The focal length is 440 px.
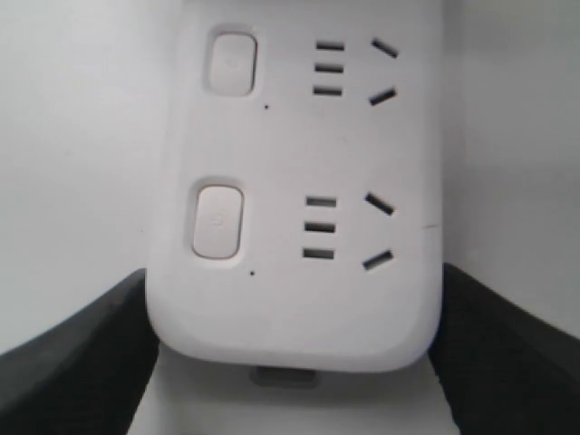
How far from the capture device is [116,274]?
0.14m

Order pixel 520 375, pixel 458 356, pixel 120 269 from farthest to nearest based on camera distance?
pixel 120 269, pixel 458 356, pixel 520 375

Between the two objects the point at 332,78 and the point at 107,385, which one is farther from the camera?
the point at 332,78

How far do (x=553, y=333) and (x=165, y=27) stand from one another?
14.4 cm

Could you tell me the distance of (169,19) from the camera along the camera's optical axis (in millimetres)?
157

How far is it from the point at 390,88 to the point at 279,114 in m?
0.03

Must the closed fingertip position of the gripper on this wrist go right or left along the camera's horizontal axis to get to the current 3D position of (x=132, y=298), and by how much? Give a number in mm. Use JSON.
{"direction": "left", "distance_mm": 36}

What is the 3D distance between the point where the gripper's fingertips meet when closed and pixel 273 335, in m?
0.02

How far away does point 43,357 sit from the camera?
75 millimetres

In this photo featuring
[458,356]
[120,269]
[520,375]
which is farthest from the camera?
[120,269]

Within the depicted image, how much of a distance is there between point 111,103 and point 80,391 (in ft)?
0.35

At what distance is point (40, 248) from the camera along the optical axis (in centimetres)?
13.9

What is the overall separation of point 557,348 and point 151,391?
80 mm

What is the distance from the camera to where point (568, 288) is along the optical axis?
139mm

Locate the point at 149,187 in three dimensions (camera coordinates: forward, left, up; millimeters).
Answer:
(144, 45, 3)

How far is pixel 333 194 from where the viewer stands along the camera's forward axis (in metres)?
0.10

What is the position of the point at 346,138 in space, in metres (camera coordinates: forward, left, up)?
(0.107, -0.014, 0.014)

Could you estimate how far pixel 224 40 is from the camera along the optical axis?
0.11 metres

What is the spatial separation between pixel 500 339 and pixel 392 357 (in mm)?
24

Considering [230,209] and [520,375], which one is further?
[230,209]

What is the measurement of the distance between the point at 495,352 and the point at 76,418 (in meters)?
0.07

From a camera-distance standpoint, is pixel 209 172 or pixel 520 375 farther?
pixel 209 172

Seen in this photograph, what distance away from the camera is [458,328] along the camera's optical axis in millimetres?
88

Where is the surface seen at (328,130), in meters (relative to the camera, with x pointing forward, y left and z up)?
(0.107, -0.010, 0.016)

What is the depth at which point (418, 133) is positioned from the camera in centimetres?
10.8

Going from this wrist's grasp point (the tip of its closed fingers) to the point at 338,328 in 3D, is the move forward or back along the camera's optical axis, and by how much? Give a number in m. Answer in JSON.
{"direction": "back", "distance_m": 0.022}

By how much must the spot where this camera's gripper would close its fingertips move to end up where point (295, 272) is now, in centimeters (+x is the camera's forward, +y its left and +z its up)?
(-2.0, 0.0, 1.5)
